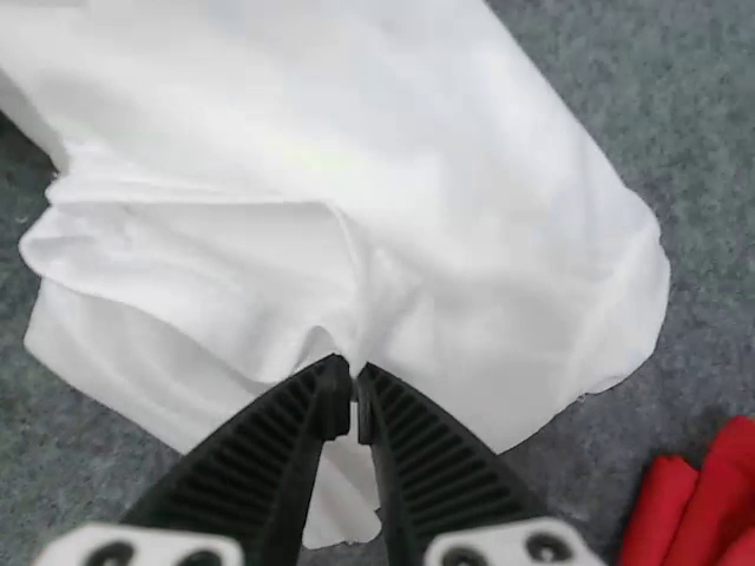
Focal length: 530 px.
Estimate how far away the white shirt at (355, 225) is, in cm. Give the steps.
True size ~ 19.1 cm
Edges: (33, 225), (657, 225)
Size in the image = 657 - 33 = 624 px
Distance = focal length * true size / size in the image = 530 * 19.1 / 624 = 16.2 cm
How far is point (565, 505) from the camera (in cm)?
20.0
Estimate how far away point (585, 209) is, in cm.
17.8
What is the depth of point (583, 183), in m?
0.179
